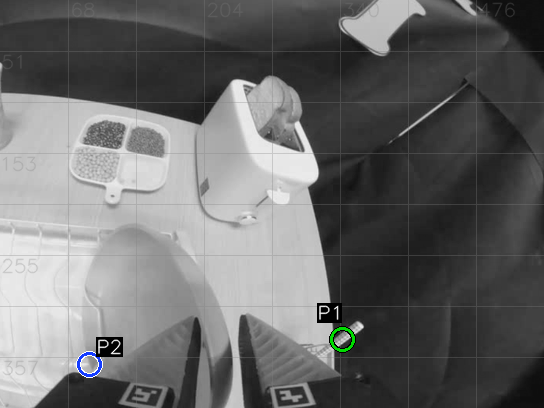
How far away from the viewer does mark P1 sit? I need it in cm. 25.9 centimeters
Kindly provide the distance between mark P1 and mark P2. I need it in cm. 32.2 centimeters
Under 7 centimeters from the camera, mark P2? no
